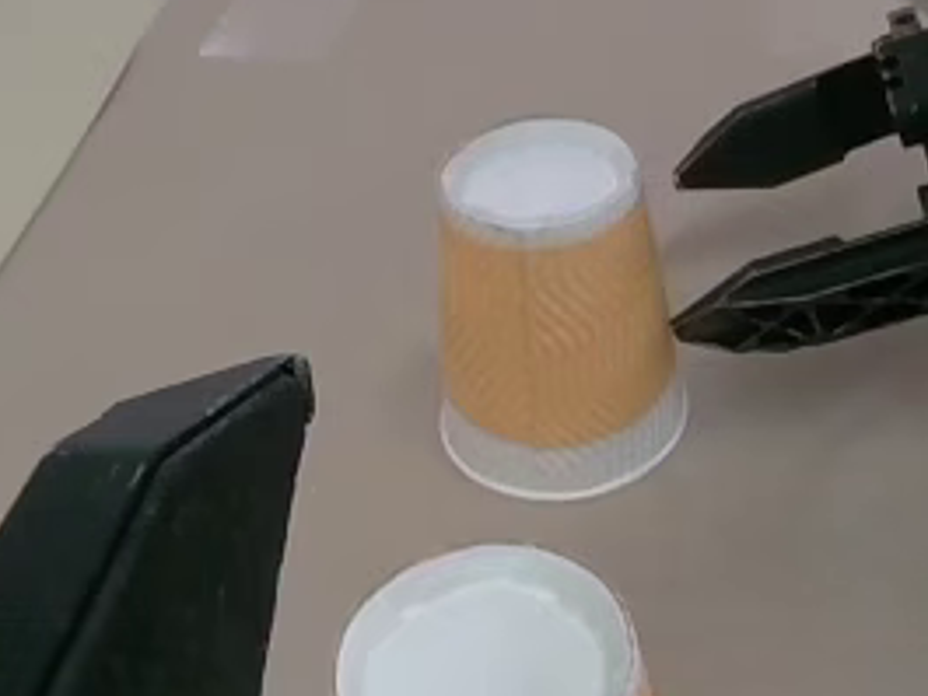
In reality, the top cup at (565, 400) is 5.8 cm wide.
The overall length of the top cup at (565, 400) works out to 10.0 cm.
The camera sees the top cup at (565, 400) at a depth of 35.2 cm.
